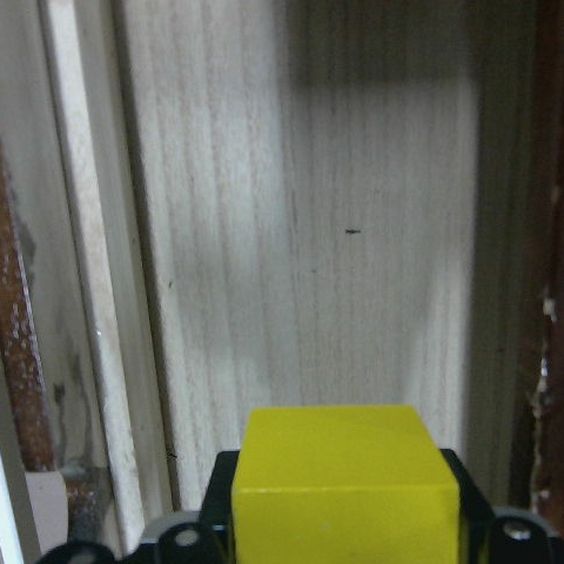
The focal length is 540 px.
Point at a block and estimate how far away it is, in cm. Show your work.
Position in the image: (342, 484)
Opposite edges: (233, 484), (456, 484)
Span in the image = 456 - 233 = 223 px
Real span: about 4.9 cm
Depth = focal length * real span / span in the image = 540 * 4.9 / 223 = 11.9 cm
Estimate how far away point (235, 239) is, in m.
0.198
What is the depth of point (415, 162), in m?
0.195
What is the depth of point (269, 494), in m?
0.119
